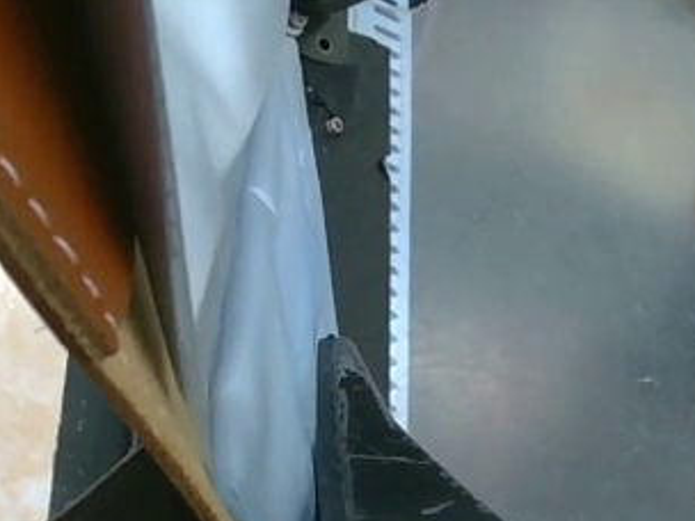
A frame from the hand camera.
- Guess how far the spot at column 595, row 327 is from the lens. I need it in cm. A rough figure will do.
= 57
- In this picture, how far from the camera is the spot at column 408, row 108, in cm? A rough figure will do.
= 51
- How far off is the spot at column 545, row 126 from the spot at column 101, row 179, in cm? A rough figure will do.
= 55
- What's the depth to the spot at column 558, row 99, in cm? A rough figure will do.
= 60
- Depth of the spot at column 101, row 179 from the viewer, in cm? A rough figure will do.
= 6
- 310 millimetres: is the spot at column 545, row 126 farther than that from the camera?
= yep
